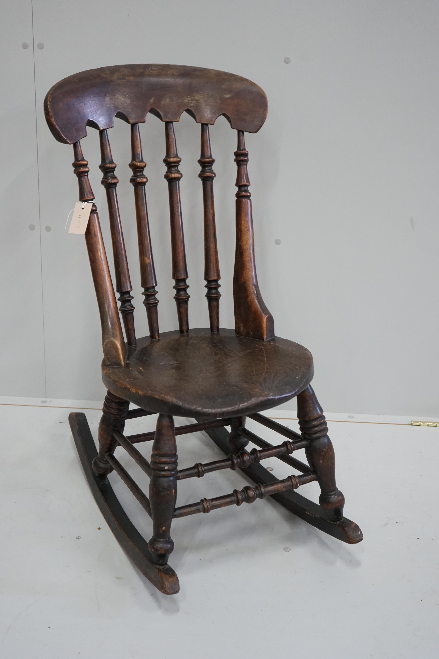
Please report the distance between the lens and the chair seat at x=210, y=374.
1.22 m
The turned front leg at x=162, y=487 and the spot at pixel x=107, y=453: which is further from the camera?
the spot at pixel x=107, y=453
In this image, which is closer: the turned spindle at x=117, y=238 or the spot at pixel x=412, y=425?
the turned spindle at x=117, y=238
Looking at this photo, what's the depth of the spot at pixel x=155, y=139?
1.69 m
Quick one: depth of the spot at pixel x=292, y=325?
1.81 m
